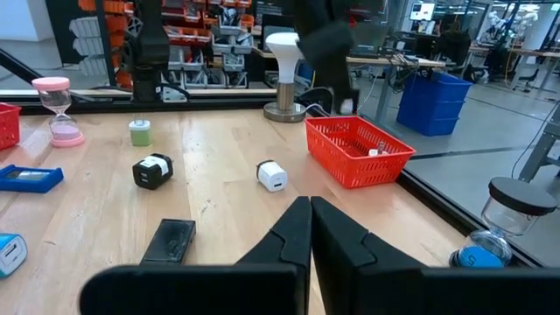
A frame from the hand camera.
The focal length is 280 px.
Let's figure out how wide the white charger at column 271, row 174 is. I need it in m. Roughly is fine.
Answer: 0.03 metres
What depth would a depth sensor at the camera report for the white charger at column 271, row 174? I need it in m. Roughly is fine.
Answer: 0.37 metres
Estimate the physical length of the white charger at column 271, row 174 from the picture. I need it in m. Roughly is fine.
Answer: 0.05 metres
